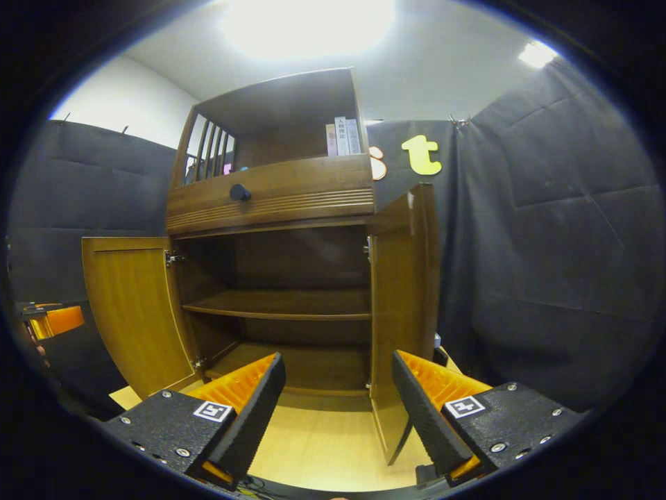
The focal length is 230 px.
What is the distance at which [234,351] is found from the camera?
69.7 cm

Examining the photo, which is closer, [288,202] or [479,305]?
[288,202]

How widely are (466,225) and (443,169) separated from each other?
14.66 inches

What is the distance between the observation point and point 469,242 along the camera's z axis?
0.93 meters

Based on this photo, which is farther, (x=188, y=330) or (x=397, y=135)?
(x=397, y=135)

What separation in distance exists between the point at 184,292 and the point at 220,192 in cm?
34.4

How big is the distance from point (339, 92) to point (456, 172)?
2.618ft

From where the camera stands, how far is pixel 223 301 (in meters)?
0.57

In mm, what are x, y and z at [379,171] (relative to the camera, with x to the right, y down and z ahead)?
(244, -469, 1078)

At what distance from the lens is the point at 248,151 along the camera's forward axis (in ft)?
2.54

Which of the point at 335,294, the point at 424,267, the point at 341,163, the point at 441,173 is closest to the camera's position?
the point at 424,267

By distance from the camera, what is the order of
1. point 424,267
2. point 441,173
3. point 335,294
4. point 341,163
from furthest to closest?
point 441,173, point 335,294, point 341,163, point 424,267

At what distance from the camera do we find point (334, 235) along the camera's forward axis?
727 mm

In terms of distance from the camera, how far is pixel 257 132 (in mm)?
772

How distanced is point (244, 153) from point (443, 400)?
97.6cm

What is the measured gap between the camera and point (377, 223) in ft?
1.13

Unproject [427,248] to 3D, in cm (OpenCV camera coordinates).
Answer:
(7.0, -0.1, 15.4)

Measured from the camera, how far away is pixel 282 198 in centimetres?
44.9

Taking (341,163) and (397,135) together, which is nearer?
(341,163)

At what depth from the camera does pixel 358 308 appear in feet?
1.55

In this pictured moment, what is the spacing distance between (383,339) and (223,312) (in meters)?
0.39

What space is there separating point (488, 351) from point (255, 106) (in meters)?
1.38

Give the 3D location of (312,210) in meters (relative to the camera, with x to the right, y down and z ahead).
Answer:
(-0.041, -0.091, 0.437)
